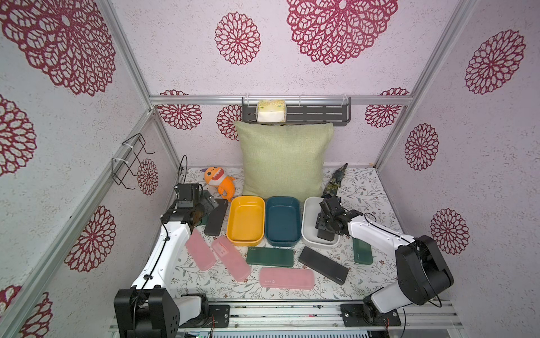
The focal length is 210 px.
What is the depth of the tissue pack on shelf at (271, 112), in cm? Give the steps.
Actual size ≈ 10.4 cm
Opposite edges: (271, 100), (271, 123)
Size in the image = 123 - 100 = 23 px
Distance from the camera = focal length · actual size / size in the image = 210 · 10.4 / 23 = 95.0 cm
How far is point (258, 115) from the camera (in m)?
0.917
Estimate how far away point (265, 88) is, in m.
0.927
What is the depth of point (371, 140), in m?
1.148
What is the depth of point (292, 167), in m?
0.923
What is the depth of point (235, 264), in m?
0.875
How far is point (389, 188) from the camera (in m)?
1.181
